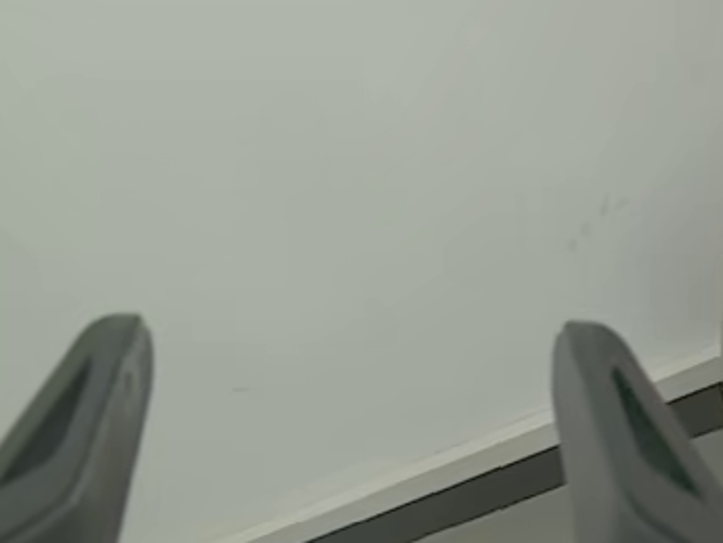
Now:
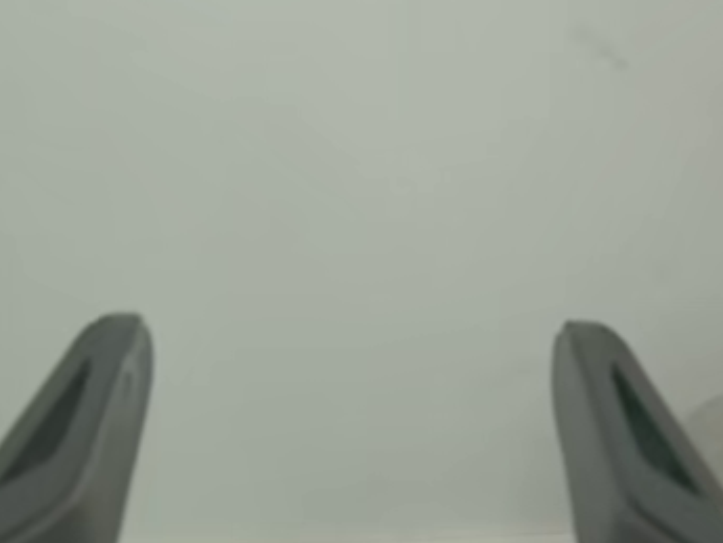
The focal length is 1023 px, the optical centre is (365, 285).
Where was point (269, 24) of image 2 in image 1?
out of view
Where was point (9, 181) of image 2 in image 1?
[76, 212]
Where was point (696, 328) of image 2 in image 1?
out of view
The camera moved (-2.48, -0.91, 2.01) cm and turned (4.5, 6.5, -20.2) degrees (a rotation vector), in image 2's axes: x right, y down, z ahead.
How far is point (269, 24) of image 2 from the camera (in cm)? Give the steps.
In image 1: out of view, so can't triangulate
Depth ≈ 61.3 cm
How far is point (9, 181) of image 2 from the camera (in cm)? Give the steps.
In image 1: (76, 212)
Lens distortion: small
Corrected for the turn = (76, 212) rotated by (-4.5, -6.5, 20.2) degrees = (-18, 171)
Disparity in x = -18 - 9 = -27 px
Pixels from centre = -18 - 365 = -383 px
Depth = (focal length × move right - pixels from centre × move ahead) / disparity = (1023 × (-2.48) - (-383) × 2.01) / (-27) = (-2537.04 - (-769.83)) / (-27) = -1767.21 / (-27) = 65.5 cm
